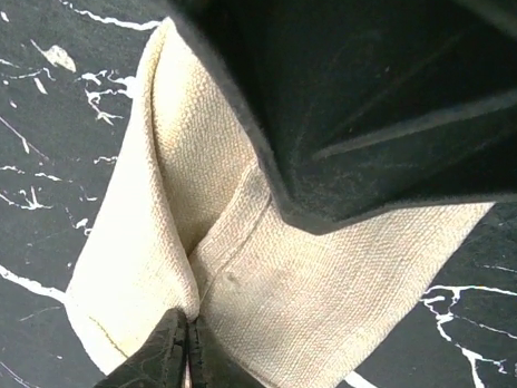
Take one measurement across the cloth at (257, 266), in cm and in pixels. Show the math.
Physical size ~ 9.1 cm
Endpoints: (110, 182), (383, 338)
Size in pixels = sqrt((383 - 110)**2 + (338 - 182)**2) = 314 px
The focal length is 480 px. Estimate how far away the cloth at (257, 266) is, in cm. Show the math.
Depth = focal length * physical size / size in pixels = 480 * 9.1 / 314 = 13.9 cm
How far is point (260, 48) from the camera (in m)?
0.07
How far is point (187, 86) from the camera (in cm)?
11.6
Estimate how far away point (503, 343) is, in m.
0.15
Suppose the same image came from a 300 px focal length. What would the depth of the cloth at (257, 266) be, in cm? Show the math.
Depth = focal length * physical size / size in pixels = 300 * 9.1 / 314 = 8.7 cm
